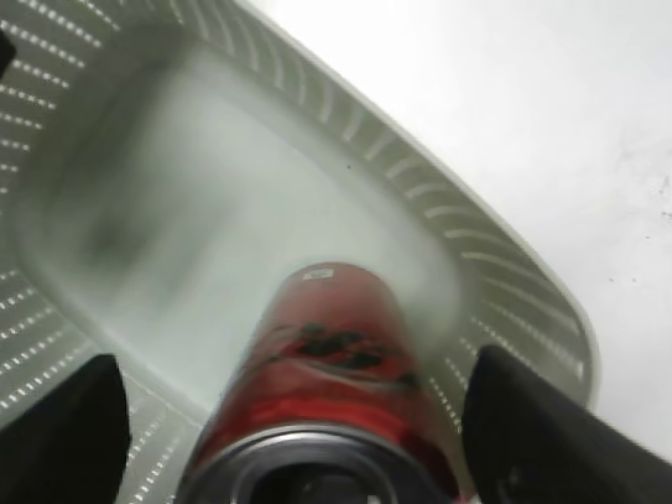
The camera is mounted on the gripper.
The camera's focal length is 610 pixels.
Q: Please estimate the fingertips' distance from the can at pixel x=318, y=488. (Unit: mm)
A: 24 millimeters
